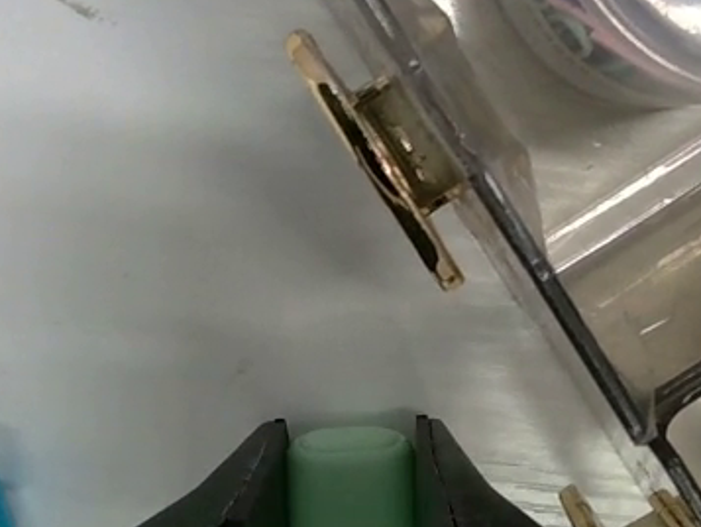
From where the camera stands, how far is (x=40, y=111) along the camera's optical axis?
0.138m

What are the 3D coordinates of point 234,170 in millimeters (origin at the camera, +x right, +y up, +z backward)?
(-20, 16, -140)

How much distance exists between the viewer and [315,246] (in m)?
0.142

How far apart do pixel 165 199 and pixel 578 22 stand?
7.6 centimetres

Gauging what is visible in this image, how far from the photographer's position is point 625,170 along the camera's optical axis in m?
0.140

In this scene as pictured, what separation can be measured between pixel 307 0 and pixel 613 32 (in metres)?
0.067

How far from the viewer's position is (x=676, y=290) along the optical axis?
0.143 meters

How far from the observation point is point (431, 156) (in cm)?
9.5

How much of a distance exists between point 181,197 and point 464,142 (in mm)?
78

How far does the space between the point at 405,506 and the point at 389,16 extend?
9.0 centimetres

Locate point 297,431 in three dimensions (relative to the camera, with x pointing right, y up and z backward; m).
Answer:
(-0.010, -0.032, -0.148)

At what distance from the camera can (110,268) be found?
143 millimetres

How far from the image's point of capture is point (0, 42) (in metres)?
0.136

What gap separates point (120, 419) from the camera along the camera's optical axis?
0.148 meters

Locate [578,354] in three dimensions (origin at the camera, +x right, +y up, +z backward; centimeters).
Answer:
(2.3, -0.9, -7.7)

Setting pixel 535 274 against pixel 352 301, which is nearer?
pixel 535 274

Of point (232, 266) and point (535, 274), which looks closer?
point (535, 274)

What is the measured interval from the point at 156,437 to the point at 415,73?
0.097m

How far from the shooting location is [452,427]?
0.148 meters

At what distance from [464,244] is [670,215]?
38 millimetres

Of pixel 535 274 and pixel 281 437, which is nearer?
pixel 535 274
